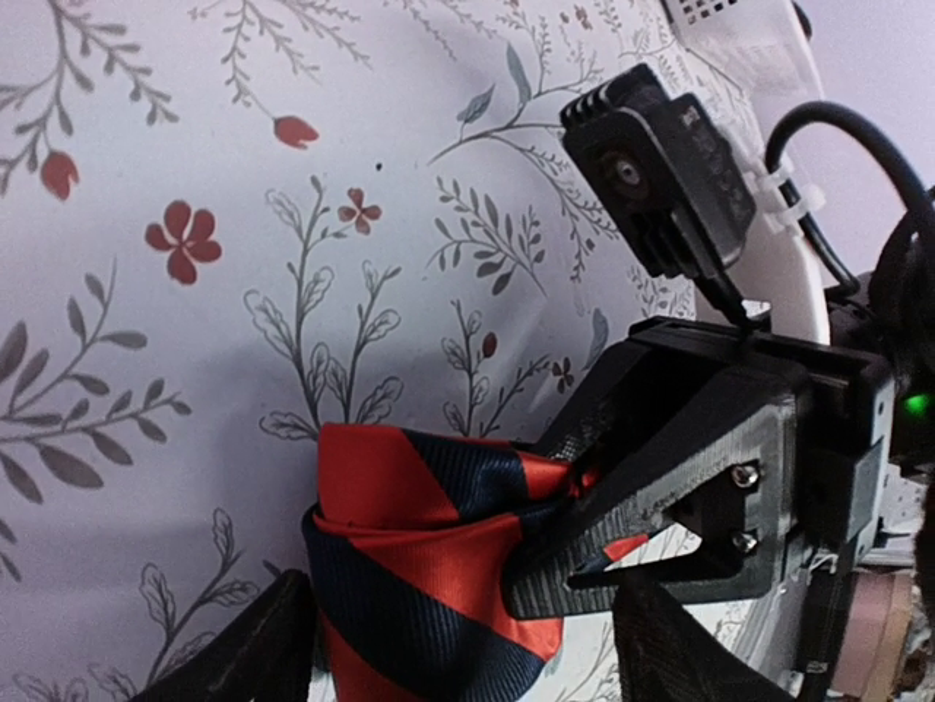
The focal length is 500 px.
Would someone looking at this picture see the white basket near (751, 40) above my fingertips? Yes.
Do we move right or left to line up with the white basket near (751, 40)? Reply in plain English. Right!
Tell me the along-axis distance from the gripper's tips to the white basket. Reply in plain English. Something like 30.8 centimeters.
